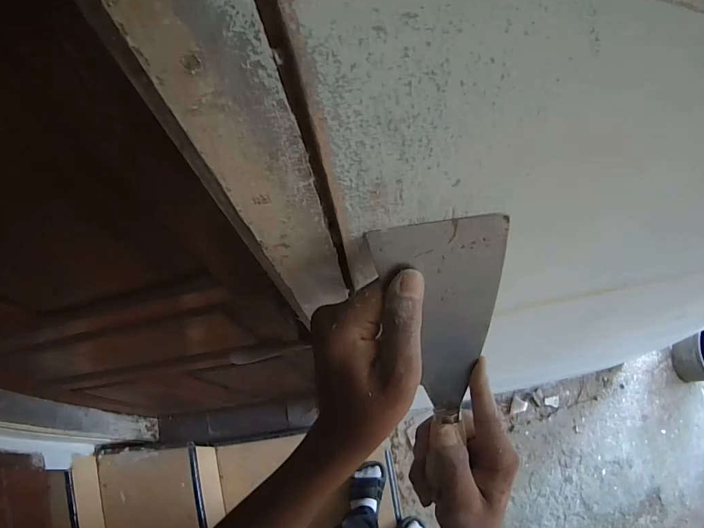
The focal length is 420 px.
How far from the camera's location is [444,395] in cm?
24.3

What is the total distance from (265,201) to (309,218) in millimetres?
26

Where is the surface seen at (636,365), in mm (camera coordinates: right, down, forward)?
(1313, 413, 1568)

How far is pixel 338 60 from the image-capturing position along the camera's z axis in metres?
0.107

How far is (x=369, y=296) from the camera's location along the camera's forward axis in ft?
0.698

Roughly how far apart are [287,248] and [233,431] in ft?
4.611

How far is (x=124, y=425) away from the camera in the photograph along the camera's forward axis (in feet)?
3.804

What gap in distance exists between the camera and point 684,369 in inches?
59.13

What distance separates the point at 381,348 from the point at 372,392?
2.3 centimetres

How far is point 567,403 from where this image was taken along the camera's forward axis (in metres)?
1.516

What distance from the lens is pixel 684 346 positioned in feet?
4.795

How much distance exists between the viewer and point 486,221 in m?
0.203

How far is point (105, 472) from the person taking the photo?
110.6 cm

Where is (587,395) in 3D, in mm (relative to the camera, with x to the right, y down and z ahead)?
(1008, 520, 1518)

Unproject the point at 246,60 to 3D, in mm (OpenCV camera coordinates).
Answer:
(-28, -58, 106)
